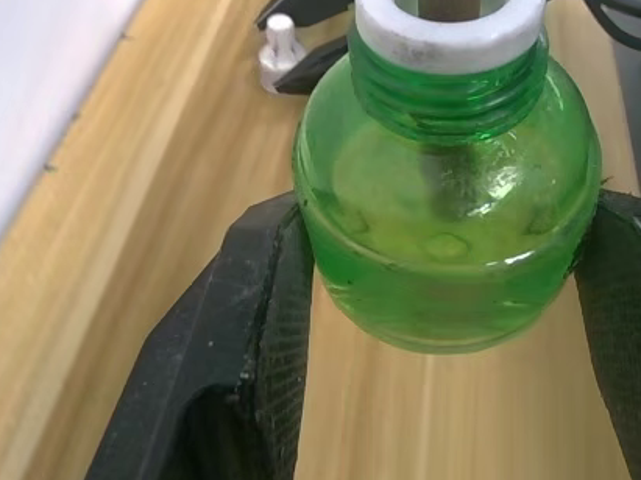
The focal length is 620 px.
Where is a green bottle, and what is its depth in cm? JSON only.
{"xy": [448, 164], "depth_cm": 7.5}
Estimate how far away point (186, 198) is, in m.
0.282
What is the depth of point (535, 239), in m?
0.078
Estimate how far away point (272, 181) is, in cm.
29.0
